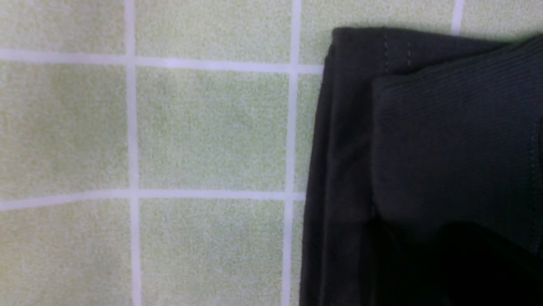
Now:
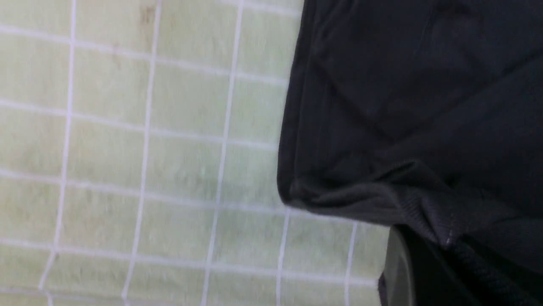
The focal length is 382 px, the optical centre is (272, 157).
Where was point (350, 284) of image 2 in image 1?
out of view
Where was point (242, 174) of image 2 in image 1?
out of view
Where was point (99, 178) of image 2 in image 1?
out of view
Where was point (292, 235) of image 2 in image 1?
out of view
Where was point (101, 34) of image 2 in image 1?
out of view
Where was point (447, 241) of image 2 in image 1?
on the gripper
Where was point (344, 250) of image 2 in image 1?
out of view
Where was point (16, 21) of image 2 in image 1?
out of view
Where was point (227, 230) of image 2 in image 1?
out of view
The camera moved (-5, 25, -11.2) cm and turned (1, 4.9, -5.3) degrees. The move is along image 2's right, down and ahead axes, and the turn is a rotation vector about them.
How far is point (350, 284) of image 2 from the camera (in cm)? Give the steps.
Same point in image 1: out of view, so can't triangulate
Estimated depth ≈ 27.0 cm
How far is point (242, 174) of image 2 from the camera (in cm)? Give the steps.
Same point in image 1: out of view, so can't triangulate
Estimated depth ≈ 24.9 cm
